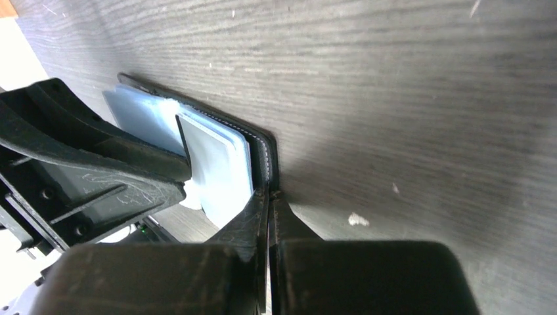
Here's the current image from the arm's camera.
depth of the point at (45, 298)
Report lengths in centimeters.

3.0 centimeters

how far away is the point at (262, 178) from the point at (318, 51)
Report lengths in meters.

0.071 meters

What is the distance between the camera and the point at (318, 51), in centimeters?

9.1 centimeters

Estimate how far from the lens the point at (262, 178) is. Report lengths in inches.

5.6 inches

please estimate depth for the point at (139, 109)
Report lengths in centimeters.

20.0 centimeters

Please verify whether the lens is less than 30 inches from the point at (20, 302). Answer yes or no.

yes

